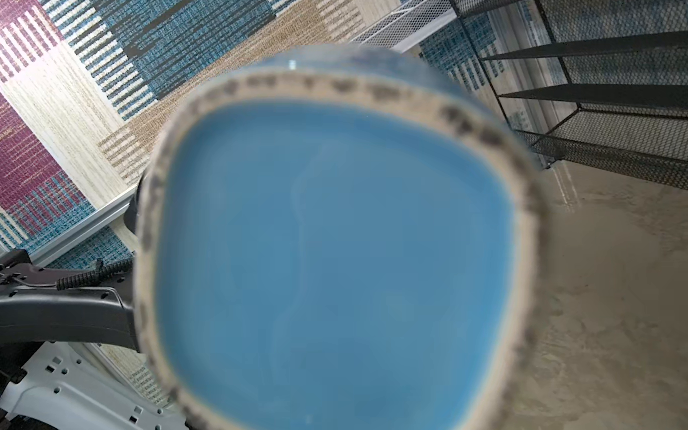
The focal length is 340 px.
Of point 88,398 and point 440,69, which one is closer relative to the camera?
point 88,398

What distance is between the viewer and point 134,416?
36.5 cm

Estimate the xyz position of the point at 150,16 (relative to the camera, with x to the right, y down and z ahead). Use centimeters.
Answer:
(-32.5, -31.4, 49.9)

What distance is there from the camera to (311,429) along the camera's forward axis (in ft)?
0.236

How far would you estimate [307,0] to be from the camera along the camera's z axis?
569mm

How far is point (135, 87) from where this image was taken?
52.5 centimetres

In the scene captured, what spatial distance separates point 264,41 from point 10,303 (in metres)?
0.503

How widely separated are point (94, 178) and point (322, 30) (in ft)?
1.608

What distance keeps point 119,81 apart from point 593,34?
30.19 inches

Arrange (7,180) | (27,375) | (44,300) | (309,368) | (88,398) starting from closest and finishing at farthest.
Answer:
(309,368) → (44,300) → (27,375) → (88,398) → (7,180)

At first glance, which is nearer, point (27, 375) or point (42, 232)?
point (27, 375)

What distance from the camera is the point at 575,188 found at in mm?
658

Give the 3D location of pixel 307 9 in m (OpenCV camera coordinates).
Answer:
(-0.065, -0.344, 0.573)

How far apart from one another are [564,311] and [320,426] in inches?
20.05

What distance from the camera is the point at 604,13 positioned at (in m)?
0.542

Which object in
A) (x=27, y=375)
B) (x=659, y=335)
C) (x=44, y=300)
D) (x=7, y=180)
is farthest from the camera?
(x=7, y=180)

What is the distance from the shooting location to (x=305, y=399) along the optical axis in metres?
0.072

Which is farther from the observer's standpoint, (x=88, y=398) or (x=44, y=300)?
(x=88, y=398)

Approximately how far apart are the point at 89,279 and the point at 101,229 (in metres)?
0.380

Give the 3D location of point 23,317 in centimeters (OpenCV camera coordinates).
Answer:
(-28.2, 8.6, 26.0)

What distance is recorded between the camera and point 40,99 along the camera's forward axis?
484 mm

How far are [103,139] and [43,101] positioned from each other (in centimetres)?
11.1

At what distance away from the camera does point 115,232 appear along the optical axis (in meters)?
0.592
